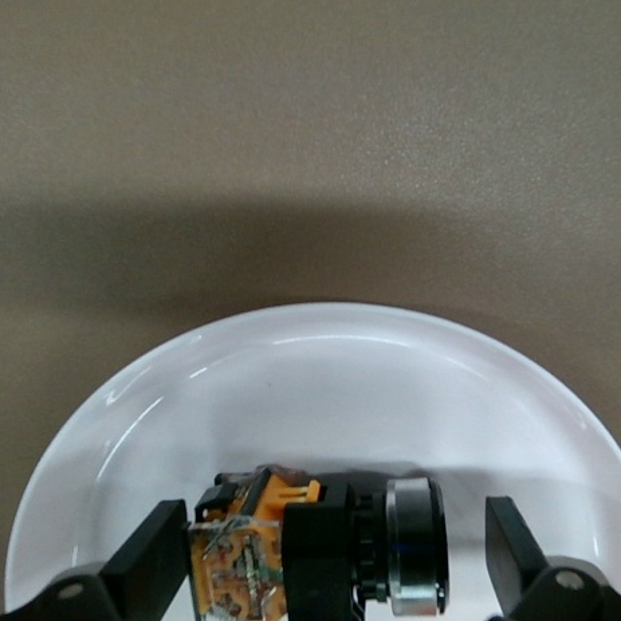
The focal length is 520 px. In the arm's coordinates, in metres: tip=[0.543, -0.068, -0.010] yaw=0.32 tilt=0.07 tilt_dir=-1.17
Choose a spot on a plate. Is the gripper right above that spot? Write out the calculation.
Plate: pixel (318, 388)
Where the gripper would land: (336, 508)
Error right in the picture ≈ -0.003 m
Error up in the picture ≈ 0.043 m
Picture right, in the arm's axes = (cos(yaw), sin(yaw)) = (cos(0.32), sin(0.32)) = (0.949, 0.315)
Picture up, in the arm's axes = (-sin(yaw), cos(yaw)) = (-0.315, 0.949)
Move = error right × picture right + error up × picture up = -0.003 × (0.949, 0.315) + 0.043 × (-0.315, 0.949) = (-0.016, 0.040) m
New position = tip + move = (0.543, -0.068) + (-0.016, 0.040) = (0.527, -0.028) m
Distance to move = √((-0.016)² + 0.040²) = 0.043 m
Lined up (within 0.02 m)? 0.043 ≥ 0.02, so no
